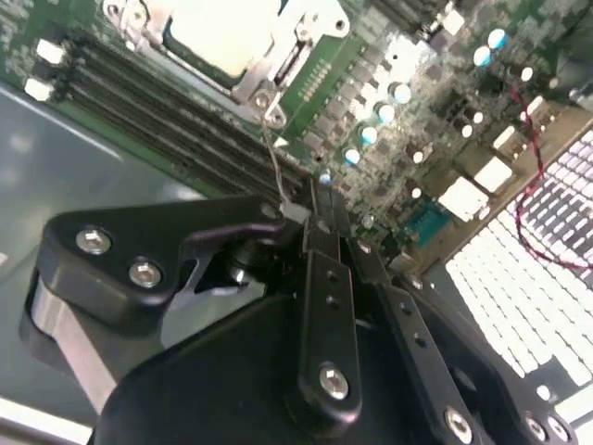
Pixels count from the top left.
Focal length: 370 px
depth of point (531, 108)	18.6 centimeters
depth of point (343, 215)	14.2 centimeters
depth of point (222, 425)	5.5 centimeters
depth of the cpu at (227, 31)	17.5 centimeters
depth of point (556, 69)	18.9 centimeters
depth of point (82, 254)	6.6 centimeters
range point (531, 108) to the cpu at (227, 31)	15.8 centimeters
